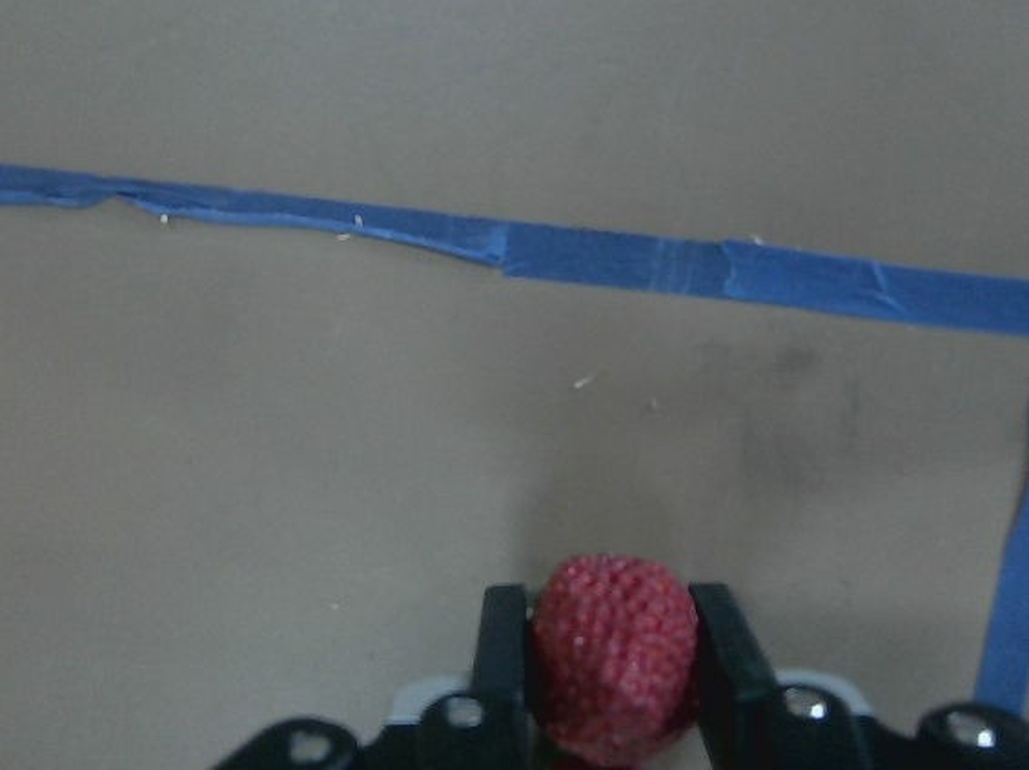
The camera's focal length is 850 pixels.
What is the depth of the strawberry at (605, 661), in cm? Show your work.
Actual size ≈ 2.4 cm
Edges: (538, 661), (691, 661)
Size in the image = 691 - 538 = 153 px
Depth = focal length × actual size / size in the image = 850 × 2.4 / 153 = 13.3 cm
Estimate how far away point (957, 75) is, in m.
0.143
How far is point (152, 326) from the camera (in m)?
0.155
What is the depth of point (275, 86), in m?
0.148
